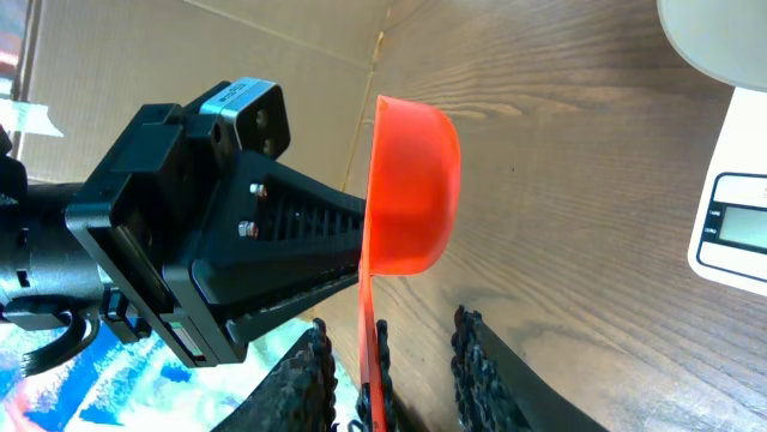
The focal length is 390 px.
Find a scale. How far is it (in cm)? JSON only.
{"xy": [728, 241], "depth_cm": 21.7}
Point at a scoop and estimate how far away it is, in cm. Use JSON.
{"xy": [414, 181], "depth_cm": 11.3}
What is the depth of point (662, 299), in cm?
25.7
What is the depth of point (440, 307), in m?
0.475
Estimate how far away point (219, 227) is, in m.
0.135
